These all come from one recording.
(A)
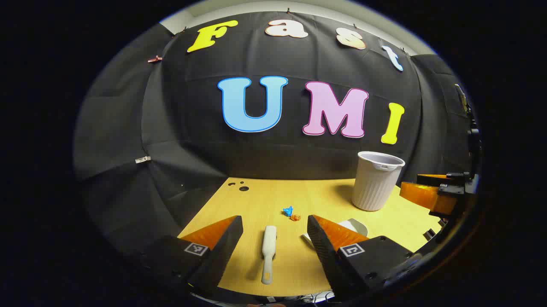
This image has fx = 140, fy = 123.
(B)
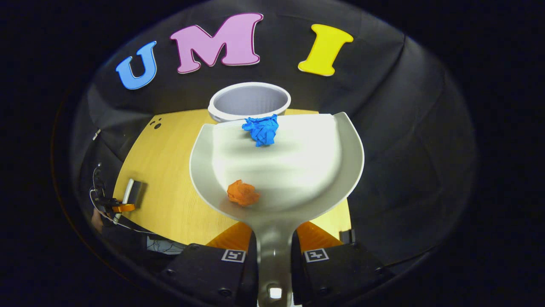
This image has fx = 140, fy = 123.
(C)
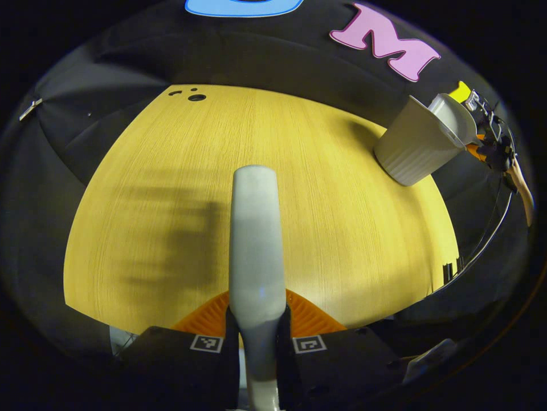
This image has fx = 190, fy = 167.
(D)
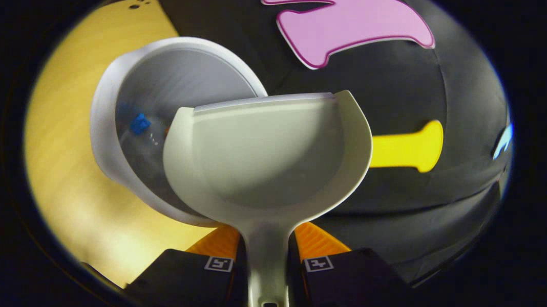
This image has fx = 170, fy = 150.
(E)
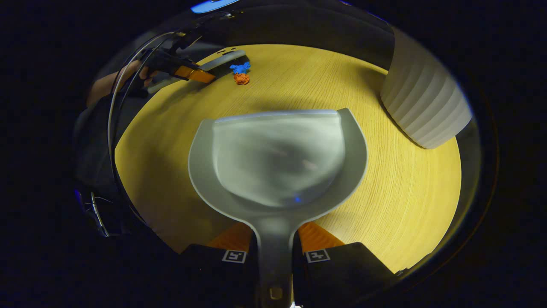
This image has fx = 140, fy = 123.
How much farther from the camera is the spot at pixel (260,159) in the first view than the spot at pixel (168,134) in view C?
433 mm
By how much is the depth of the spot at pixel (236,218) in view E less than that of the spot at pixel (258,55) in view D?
236 mm
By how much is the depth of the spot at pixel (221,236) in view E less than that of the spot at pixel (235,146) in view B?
87 mm
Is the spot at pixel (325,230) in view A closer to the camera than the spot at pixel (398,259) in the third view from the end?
Yes
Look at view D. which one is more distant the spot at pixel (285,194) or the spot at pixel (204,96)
The spot at pixel (204,96)
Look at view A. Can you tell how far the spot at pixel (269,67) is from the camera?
About 544 mm
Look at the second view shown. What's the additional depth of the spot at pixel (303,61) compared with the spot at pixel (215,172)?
About 206 mm
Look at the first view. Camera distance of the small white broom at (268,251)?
About 279 mm
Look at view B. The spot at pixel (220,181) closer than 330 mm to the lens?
Yes
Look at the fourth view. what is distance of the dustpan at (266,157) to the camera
About 159 mm
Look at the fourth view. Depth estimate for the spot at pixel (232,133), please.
About 164 mm
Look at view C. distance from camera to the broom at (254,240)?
About 115 mm
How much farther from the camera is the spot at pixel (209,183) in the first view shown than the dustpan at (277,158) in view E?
660 mm
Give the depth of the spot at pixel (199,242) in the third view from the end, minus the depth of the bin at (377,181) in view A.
-160 mm
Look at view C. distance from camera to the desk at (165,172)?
About 292 mm
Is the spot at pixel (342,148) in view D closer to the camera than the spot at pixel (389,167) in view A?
Yes
